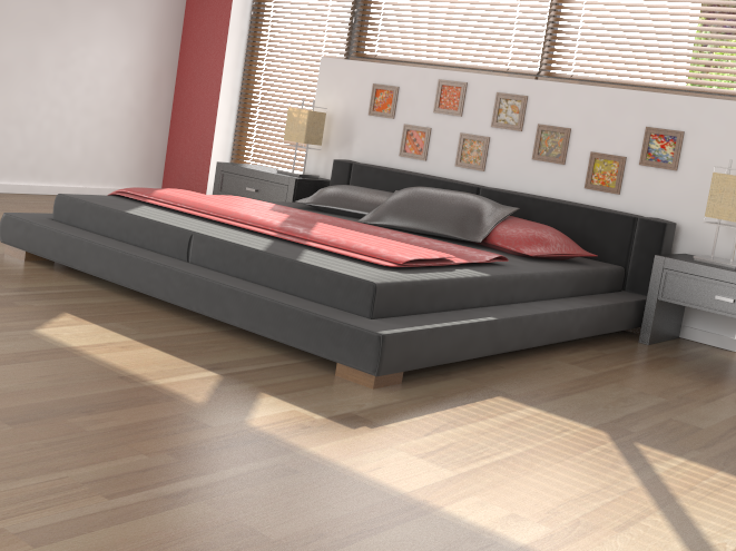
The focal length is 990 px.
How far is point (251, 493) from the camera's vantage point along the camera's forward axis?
2.20 meters

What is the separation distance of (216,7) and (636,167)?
3.48m

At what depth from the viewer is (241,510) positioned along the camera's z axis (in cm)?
211

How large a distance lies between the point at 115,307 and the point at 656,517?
2142 millimetres

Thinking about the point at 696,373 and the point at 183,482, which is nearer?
the point at 183,482

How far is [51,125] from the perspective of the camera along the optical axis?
665 centimetres

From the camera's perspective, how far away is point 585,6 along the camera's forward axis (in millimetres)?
5651

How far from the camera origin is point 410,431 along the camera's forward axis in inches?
111

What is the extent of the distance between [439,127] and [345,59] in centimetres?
86

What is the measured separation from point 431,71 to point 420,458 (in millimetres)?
3703

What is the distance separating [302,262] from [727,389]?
182 centimetres

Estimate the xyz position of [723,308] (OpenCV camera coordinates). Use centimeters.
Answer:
(159, 15, 449)

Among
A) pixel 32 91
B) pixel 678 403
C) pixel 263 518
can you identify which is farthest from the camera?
pixel 32 91

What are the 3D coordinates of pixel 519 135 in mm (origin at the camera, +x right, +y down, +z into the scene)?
(852, -791, 5560)

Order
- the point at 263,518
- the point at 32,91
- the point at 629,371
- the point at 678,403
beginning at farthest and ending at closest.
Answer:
the point at 32,91, the point at 629,371, the point at 678,403, the point at 263,518

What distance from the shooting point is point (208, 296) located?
3598mm

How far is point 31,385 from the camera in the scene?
106 inches

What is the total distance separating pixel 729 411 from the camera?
3.67 metres

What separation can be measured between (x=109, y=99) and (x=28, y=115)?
2.20 feet

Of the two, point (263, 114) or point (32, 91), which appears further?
point (263, 114)

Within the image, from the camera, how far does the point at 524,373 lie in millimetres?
3746

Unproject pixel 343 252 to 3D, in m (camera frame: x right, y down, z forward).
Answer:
(-0.10, -0.09, 3.81)

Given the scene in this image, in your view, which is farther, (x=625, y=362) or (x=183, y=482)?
(x=625, y=362)
